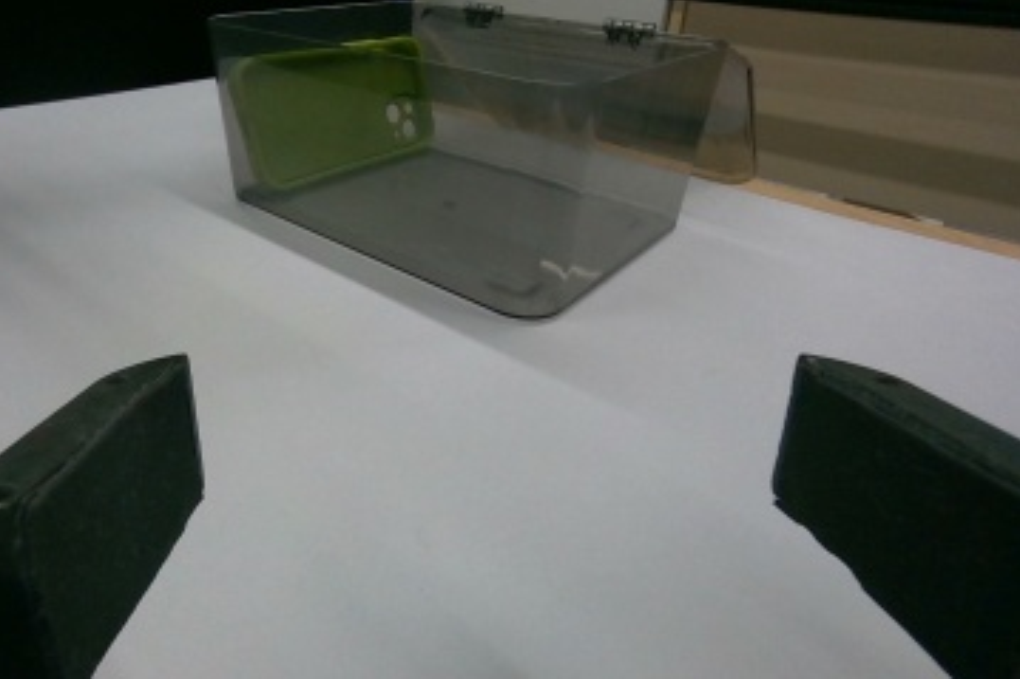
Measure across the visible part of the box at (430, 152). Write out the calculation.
Actual span ≈ 25.1 cm
Edge pixels: (224, 129), (684, 182)
Apparent span = √((684 - 224)² + (182 - 129)²) = 463 px
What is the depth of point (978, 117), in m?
1.08
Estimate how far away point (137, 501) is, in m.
0.07
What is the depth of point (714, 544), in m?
0.17
